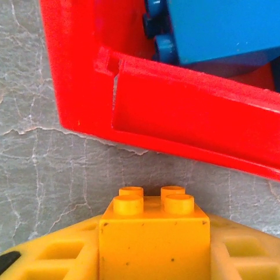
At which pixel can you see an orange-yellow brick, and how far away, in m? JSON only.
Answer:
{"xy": [154, 230], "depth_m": 0.064}

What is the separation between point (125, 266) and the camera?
2.54 inches

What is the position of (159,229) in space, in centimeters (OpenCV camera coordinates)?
(0.6, 2.5, 6.4)

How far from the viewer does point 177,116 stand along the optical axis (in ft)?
0.19

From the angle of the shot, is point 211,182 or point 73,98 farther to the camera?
point 211,182

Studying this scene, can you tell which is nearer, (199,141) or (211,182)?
(199,141)

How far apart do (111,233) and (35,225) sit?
47 mm

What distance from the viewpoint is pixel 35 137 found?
9.7 centimetres

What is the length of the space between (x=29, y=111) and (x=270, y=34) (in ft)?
0.30

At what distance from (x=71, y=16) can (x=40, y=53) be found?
0.06 metres

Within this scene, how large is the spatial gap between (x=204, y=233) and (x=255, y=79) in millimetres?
69

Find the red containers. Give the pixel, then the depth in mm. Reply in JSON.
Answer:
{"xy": [204, 125], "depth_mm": 58}

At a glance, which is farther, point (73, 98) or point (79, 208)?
point (79, 208)

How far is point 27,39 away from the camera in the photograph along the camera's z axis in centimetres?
9.8

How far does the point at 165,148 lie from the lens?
0.06m

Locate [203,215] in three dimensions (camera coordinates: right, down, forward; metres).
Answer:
(0.019, 0.022, 0.067)

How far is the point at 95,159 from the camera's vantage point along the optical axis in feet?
0.32

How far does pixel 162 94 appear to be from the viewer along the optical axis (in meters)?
0.05

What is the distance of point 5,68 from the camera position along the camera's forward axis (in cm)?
9.8
